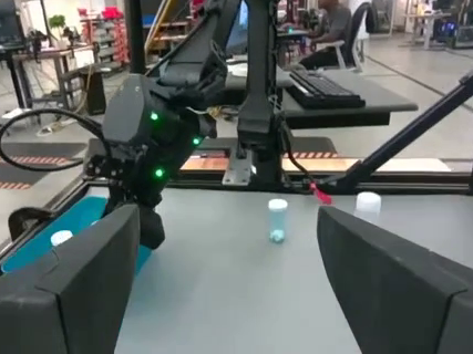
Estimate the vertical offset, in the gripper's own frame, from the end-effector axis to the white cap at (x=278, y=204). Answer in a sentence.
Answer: The gripper should go 0.186 m down.
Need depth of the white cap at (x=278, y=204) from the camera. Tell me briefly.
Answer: 0.524 m from the camera.
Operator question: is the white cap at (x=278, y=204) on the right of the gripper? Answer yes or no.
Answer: Yes.
